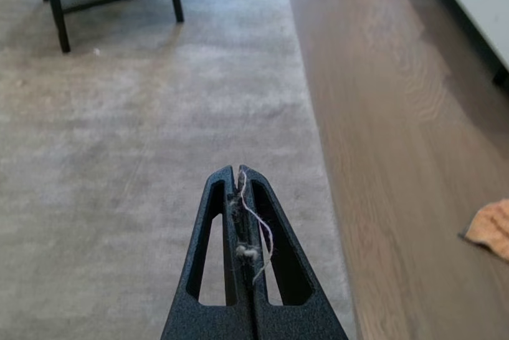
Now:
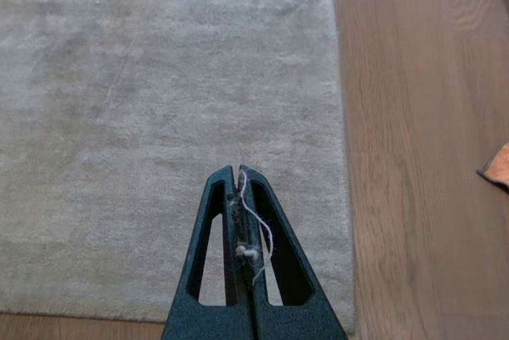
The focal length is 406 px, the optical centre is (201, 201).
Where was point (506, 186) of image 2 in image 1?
[487, 246]
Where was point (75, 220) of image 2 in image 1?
[97, 296]
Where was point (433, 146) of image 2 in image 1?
[415, 215]
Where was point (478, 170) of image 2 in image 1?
[459, 233]
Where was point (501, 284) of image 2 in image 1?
[500, 336]
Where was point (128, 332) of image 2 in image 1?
out of view
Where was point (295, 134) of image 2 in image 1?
[290, 212]
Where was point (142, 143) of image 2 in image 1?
[156, 226]
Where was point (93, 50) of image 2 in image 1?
[113, 154]
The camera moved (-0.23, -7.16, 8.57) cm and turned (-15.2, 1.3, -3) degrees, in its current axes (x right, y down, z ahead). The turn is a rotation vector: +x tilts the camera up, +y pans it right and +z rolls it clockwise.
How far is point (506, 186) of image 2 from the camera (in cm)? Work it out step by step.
Match in image 1: (487, 246)
Lens distortion: small
Without the rotation = (487, 246) rotated by (15.2, -1.3, 3) degrees = (474, 152)
Disparity in y = 152 - 186 = -34 px
Pixels from centre = 152 - 201 = -49 px
Depth = (focal length · move down - pixels from centre · move ahead) / disparity = (406 · (-7.16) - (-49) · 8.57) / (-34) = (-2906.96 - (-419.93)) / (-34) = -2487.03 / (-34) = 73.1 cm
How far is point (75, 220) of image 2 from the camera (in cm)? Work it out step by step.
Match in image 1: (97, 296)
Lens distortion: small
Without the rotation = (97, 296) rotated by (15.2, -1.3, 3) degrees = (88, 181)
Disparity in y = 181 - 220 = -39 px
Pixels from centre = 181 - 201 = -20 px
Depth = (focal length · move down - pixels from centre · move ahead) / disparity = (406 · (-7.16) - (-20) · 8.57) / (-39) = (-2906.96 - (-171.4)) / (-39) = -2735.56 / (-39) = 70.1 cm
